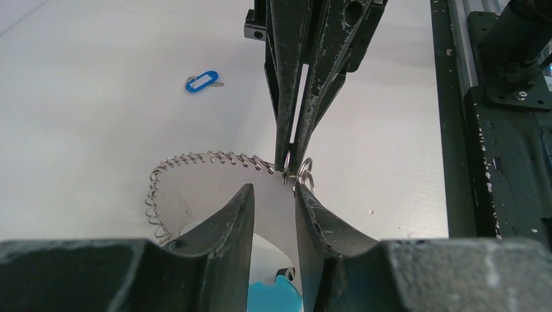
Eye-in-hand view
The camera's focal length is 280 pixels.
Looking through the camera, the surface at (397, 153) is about 30.6 cm away.
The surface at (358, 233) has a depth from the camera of 8.5 cm.
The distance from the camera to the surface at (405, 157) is 30.3 cm.
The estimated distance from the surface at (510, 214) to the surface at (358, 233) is 26.1 cm.
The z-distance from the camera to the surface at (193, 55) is 42.1 cm.
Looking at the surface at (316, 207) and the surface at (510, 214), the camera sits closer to the surface at (316, 207).
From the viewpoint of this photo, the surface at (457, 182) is 29.5 cm away.
